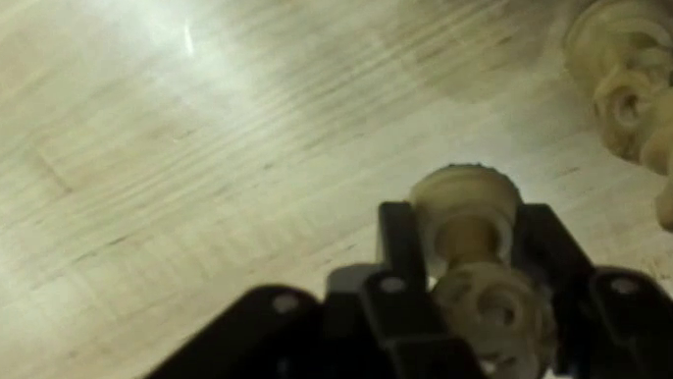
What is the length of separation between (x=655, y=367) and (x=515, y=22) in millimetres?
119

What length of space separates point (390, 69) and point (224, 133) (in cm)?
5.8

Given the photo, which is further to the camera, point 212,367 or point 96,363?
point 96,363

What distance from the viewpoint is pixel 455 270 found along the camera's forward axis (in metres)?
0.147

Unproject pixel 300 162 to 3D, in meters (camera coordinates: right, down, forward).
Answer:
(-0.011, -0.009, 0.227)

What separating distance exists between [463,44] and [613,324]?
0.104 metres

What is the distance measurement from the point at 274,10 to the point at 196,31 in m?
0.025

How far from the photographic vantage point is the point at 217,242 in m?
0.248

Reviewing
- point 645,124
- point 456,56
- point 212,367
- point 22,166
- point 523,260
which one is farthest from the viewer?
point 22,166

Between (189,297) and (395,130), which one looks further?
(189,297)

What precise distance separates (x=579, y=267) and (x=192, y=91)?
0.433 ft

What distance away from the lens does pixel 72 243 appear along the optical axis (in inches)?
10.28

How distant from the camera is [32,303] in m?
0.280

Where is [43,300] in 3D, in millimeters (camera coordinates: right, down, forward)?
(-112, 43, 277)

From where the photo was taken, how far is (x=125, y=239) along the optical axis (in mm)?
255

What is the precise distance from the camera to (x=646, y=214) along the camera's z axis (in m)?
0.213

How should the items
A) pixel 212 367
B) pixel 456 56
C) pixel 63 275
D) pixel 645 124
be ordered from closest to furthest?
pixel 212 367, pixel 645 124, pixel 456 56, pixel 63 275

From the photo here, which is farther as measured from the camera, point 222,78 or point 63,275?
point 63,275

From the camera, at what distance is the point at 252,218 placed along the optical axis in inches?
9.48

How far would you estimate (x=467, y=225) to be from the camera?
0.166 metres

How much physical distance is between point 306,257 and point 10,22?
0.120 m

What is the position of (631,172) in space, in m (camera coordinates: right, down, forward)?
(0.085, -0.005, 0.208)

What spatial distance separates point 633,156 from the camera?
0.143 metres
